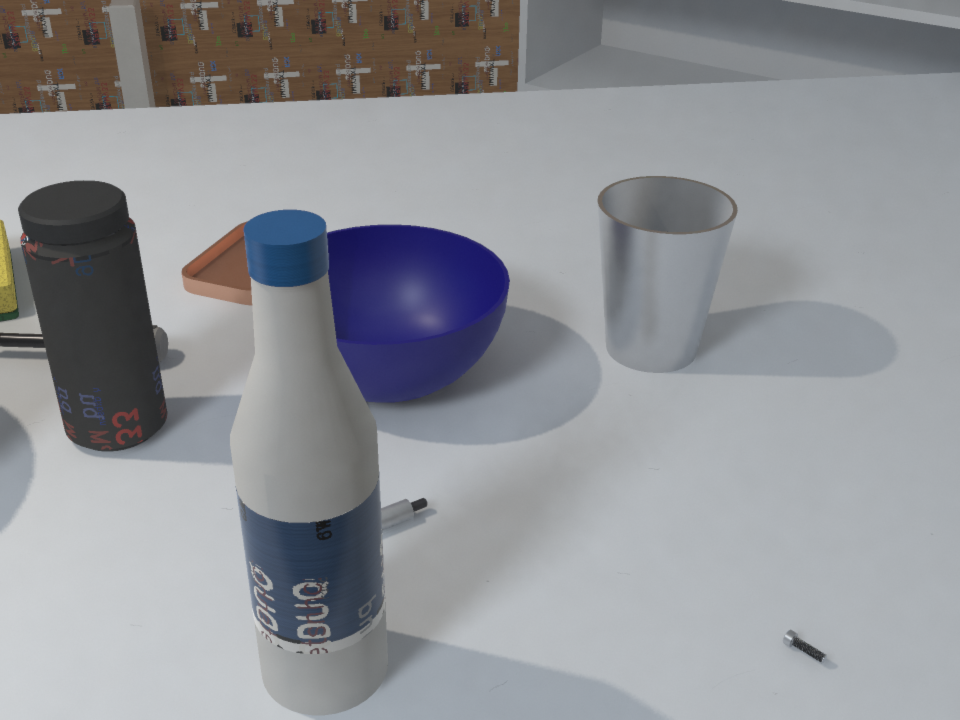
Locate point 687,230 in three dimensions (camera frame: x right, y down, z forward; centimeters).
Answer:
(14.2, -8.9, 76.2)

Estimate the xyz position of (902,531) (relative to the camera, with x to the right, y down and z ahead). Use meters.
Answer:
(0.235, 0.095, 0.618)

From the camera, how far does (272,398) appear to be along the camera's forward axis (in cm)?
42.7

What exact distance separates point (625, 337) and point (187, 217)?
415 mm

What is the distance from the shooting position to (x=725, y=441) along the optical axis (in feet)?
2.253

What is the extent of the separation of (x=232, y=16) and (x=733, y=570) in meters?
2.534

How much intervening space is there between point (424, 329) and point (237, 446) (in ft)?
1.129

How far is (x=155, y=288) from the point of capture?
842 mm

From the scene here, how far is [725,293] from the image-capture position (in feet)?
2.773

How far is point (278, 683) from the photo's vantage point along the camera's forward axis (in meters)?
0.504

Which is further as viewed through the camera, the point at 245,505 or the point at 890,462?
the point at 890,462

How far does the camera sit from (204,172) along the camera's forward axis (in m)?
1.028

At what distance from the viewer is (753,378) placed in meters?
0.747

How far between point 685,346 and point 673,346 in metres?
0.010

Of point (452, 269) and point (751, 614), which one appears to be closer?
point (751, 614)

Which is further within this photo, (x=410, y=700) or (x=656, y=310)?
(x=656, y=310)

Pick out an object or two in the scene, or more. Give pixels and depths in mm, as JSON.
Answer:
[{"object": "jar", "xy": [93, 313], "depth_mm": 614}, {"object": "bottle", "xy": [307, 482], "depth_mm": 435}]

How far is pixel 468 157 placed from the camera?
1065 mm
